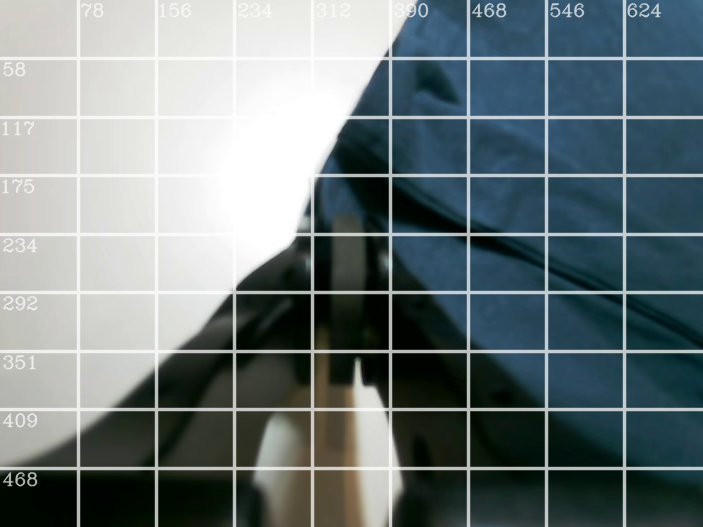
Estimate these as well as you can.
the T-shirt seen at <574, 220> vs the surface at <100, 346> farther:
the T-shirt seen at <574, 220>
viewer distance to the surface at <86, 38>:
117 millimeters
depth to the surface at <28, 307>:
96 millimeters
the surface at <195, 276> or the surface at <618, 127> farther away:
the surface at <618, 127>
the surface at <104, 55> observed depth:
118 millimeters
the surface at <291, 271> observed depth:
94 millimeters
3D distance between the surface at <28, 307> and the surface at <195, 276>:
41 millimeters
